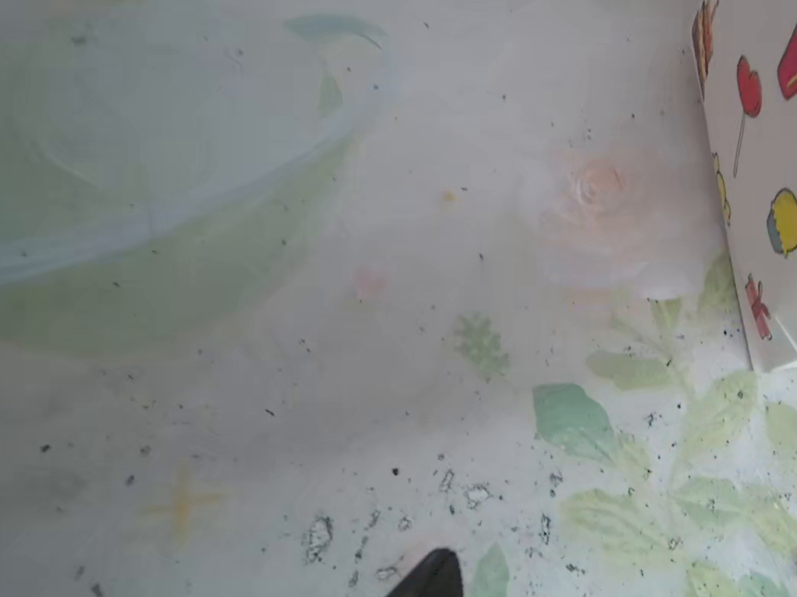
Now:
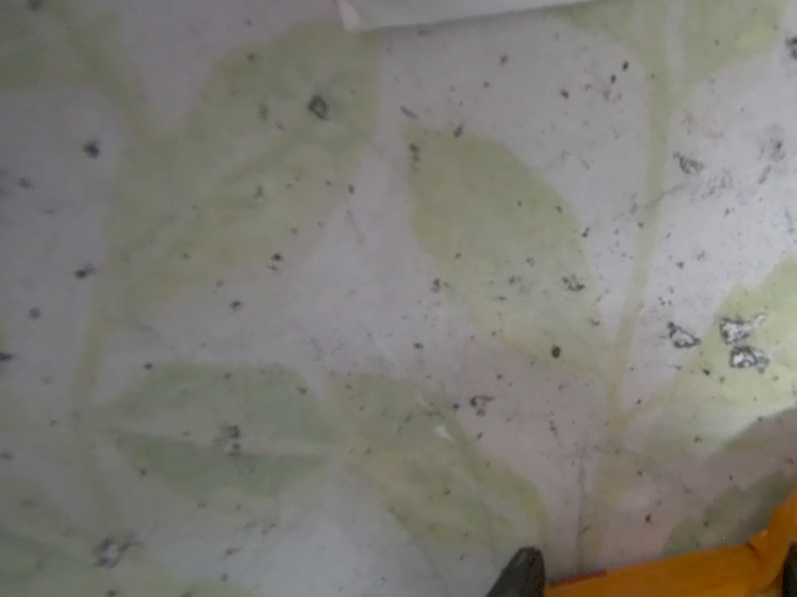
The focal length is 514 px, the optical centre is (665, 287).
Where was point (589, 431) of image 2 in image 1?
out of view
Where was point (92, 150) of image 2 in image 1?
[679, 406]
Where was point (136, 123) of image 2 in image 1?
[691, 399]
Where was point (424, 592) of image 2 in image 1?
[770, 569]
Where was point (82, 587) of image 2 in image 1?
[664, 557]
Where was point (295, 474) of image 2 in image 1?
[730, 518]
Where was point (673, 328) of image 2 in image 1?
out of view
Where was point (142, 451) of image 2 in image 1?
[686, 507]
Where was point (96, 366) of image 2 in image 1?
[675, 476]
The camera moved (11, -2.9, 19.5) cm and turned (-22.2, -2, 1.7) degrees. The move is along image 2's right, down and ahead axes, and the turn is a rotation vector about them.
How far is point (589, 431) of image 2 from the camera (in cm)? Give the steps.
Match in image 1: out of view, so can't triangulate
Depth by eye ≈ 9.7 cm
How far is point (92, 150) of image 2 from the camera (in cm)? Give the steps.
Match in image 1: (679, 406)
Lens distortion: small, but non-square pixels can throw off triangulation
Depth by eye ≈ 8.3 cm
